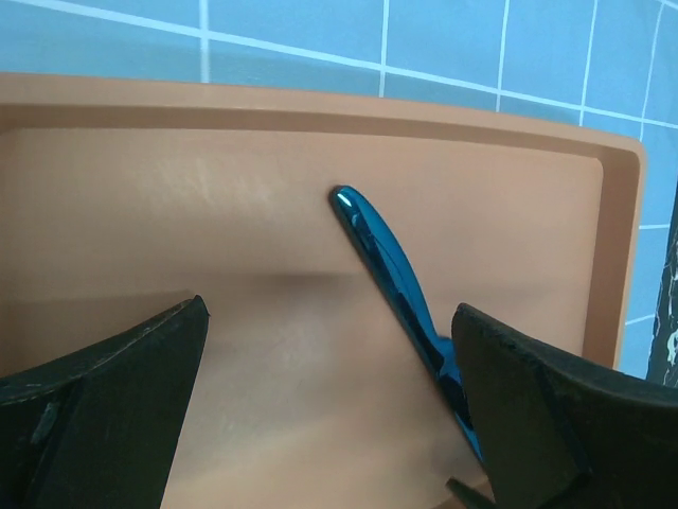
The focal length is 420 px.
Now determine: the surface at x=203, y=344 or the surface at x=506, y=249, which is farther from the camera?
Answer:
the surface at x=506, y=249
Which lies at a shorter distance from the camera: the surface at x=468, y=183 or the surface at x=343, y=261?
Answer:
the surface at x=343, y=261
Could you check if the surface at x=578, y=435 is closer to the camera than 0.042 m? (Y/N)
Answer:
N
